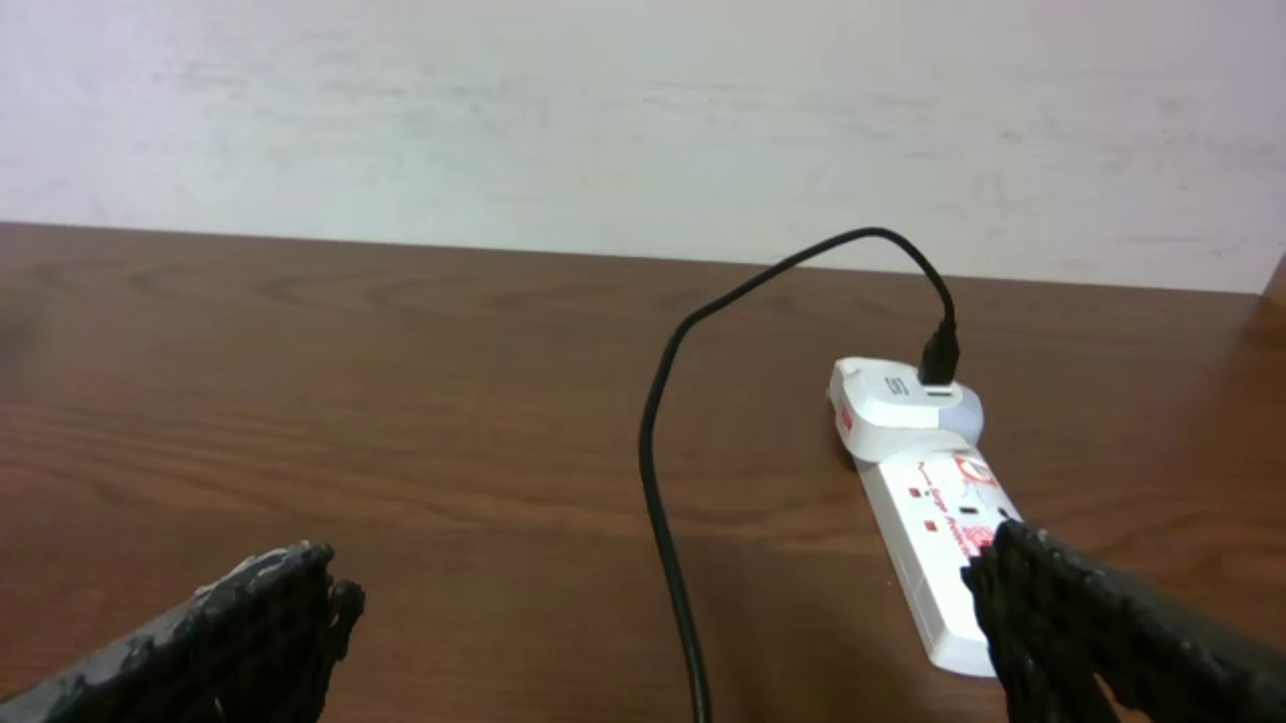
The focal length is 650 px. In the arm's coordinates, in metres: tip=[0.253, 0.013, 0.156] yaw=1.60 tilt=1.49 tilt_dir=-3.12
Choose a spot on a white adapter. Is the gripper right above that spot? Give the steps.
White adapter: pixel (905, 398)
Going straight down, the gripper lands: below the image
Gap right in the image ≈ 0.151 m
Gap up in the image ≈ 0.239 m
Image right, in the arm's axes = (cos(yaw), sin(yaw)) = (cos(1.60), sin(1.60)) = (-0.029, 1.000)
Image up, in the arm's axes = (-sin(yaw), cos(yaw)) = (-1.000, -0.029)
Move = gap right · image right + gap up · image up = 0.151 · (-0.029, 1.000) + 0.239 · (-1.000, -0.029) = (-0.243, 0.144) m
Target = tip + move = (0.253, 0.013) + (-0.243, 0.144) = (0.010, 0.157) m
Distance to move = √((-0.243)² + 0.144²) = 0.282 m
Lined up (within 0.02 m)? 0.282 ≥ 0.02, so no
